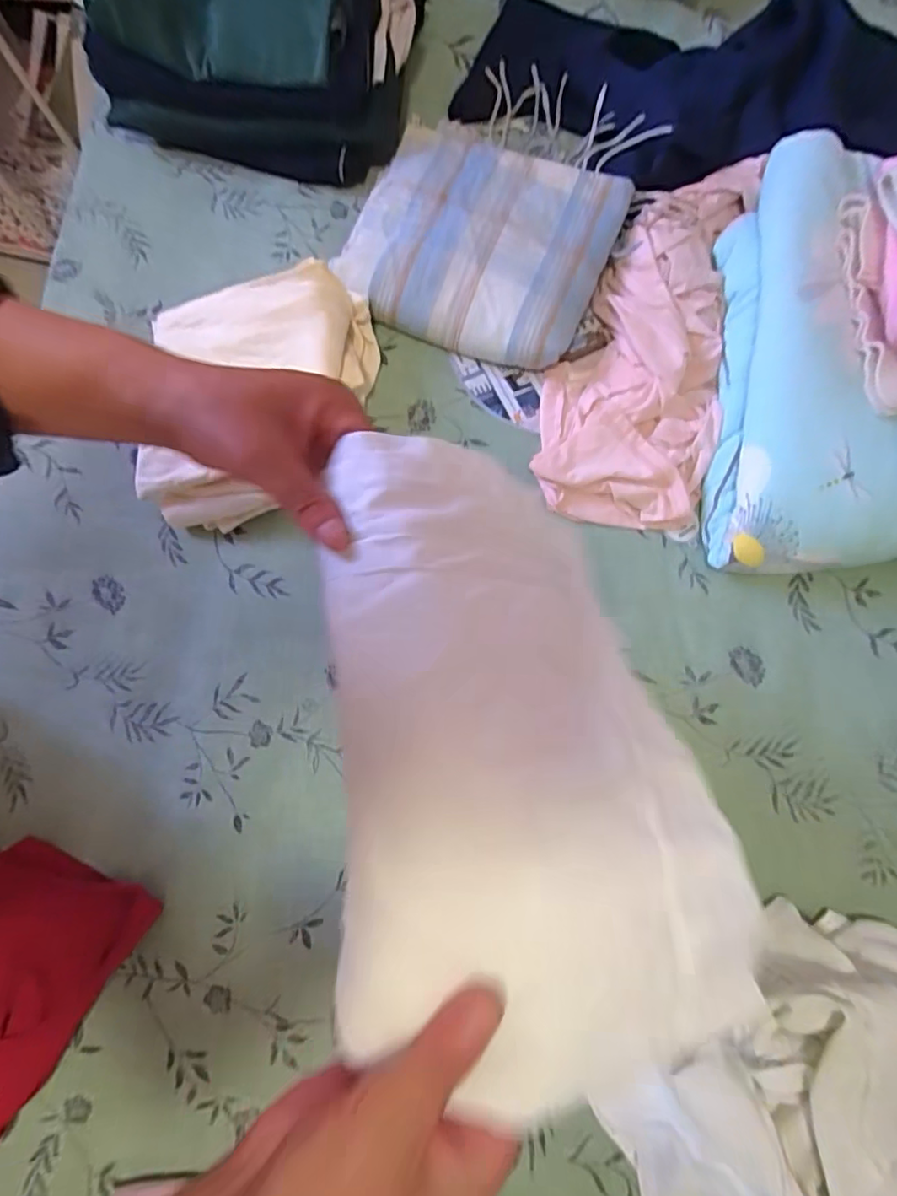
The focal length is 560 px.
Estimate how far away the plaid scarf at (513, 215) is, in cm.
62.6
